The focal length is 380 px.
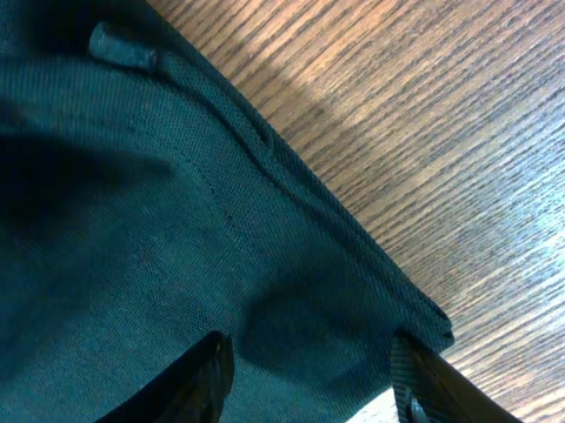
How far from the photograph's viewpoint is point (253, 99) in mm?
104

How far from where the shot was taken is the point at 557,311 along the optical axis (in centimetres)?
9.9

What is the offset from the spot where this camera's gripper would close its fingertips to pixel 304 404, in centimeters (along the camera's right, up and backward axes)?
(0.0, -2.6, -2.4)

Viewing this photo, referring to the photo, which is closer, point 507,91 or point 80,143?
point 507,91

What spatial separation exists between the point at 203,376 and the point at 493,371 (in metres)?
0.084

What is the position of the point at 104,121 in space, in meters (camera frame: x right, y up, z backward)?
(-0.048, 0.025, -0.108)

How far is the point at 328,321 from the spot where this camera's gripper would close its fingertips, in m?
0.016

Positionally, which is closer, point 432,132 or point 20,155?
point 432,132

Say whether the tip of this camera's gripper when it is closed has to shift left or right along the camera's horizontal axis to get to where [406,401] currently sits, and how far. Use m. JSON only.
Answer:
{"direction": "right", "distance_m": 0.021}

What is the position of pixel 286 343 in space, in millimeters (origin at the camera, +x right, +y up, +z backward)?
(1, -39, -113)

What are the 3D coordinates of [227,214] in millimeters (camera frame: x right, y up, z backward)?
(-15, -1, -108)

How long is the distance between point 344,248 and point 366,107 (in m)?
0.038

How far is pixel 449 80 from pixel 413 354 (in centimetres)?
6.7

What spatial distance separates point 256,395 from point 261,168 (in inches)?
2.81

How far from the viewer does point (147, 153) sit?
0.356 ft

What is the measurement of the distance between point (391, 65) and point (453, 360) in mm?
85

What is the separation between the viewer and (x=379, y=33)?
0.094 m

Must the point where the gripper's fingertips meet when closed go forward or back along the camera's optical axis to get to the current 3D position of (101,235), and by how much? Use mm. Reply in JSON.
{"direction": "forward", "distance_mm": 24}

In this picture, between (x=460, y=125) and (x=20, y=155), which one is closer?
(x=460, y=125)

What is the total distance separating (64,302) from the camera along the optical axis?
0.127m

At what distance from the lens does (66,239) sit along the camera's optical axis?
120 mm

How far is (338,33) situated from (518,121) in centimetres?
5.1

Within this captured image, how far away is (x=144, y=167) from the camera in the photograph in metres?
0.111

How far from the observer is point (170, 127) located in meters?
0.104

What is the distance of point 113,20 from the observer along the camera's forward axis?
4.11 inches
